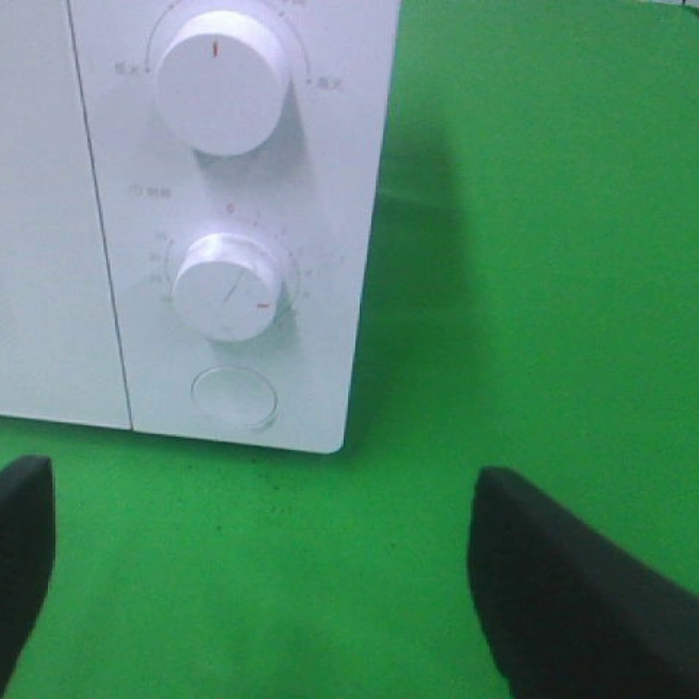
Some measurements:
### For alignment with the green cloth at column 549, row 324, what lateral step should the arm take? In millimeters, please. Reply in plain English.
The left/right displacement of the green cloth relative to the tool tip is 164 millimetres to the right.

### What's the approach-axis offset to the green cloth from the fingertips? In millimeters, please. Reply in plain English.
Moving straight along its axis, the tool tip reaches the level of the green cloth after 282 millimetres.

